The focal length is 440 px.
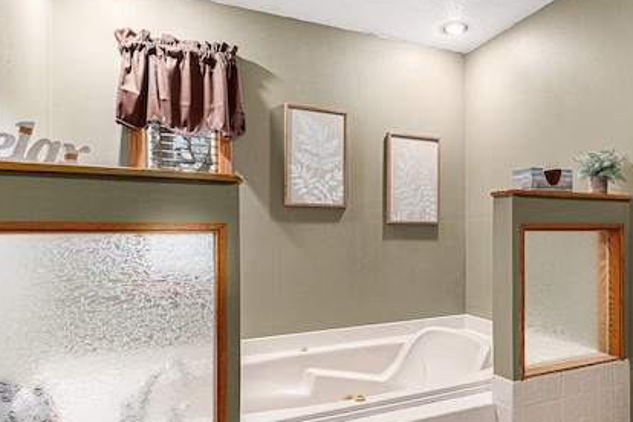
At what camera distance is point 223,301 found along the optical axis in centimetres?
156

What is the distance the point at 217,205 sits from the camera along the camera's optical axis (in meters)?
1.56

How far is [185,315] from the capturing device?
1.57 metres

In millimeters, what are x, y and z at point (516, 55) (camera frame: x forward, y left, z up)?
(2891, -1341, 1035)

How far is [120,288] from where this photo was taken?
1.53 meters

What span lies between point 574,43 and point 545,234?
125 centimetres

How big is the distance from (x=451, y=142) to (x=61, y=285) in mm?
2687

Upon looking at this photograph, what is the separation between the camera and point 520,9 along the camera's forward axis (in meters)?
2.74

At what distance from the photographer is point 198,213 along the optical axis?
154 centimetres

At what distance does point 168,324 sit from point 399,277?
6.24ft

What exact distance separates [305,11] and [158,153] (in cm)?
125

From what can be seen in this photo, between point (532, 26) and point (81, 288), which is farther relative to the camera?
point (532, 26)

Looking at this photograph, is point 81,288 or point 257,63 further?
point 257,63

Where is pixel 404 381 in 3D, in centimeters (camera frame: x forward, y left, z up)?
(273, -57, -109)

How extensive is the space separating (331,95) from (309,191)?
0.67 m

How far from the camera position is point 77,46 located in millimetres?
2695

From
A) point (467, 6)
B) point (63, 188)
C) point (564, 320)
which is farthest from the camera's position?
point (467, 6)

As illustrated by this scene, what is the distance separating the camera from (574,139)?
2.44 metres

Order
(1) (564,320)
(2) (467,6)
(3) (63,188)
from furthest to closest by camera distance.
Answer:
(2) (467,6) > (1) (564,320) > (3) (63,188)

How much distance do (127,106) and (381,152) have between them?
155 cm

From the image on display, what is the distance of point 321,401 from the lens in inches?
101

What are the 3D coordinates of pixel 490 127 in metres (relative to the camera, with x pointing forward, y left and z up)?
(3.11, -1.26, 0.60)

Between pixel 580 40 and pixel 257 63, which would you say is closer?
pixel 580 40
